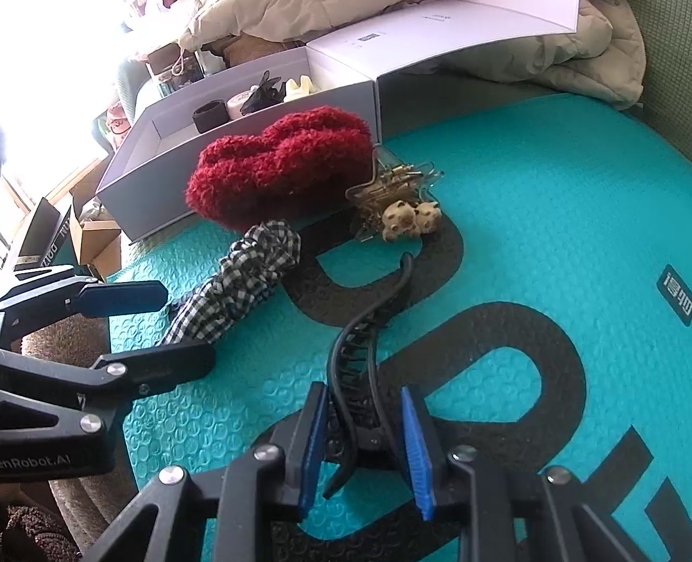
The extra depth of the point at (127, 125) over the point at (351, 463) is 84.9 cm.
Measured from the camera, the farther of the point at (149, 127) and the point at (313, 365) is the point at (149, 127).
Going straight from the point at (351, 463) to the point at (510, 289) covers 11.4 cm.
The range from the camera to the point at (510, 289) is 14.8 cm.
Of the point at (348, 233) and the point at (285, 148), the one sitting further away is the point at (348, 233).
The direct distance between the point at (348, 233) and the point at (127, 125) works out to 133.4 cm.
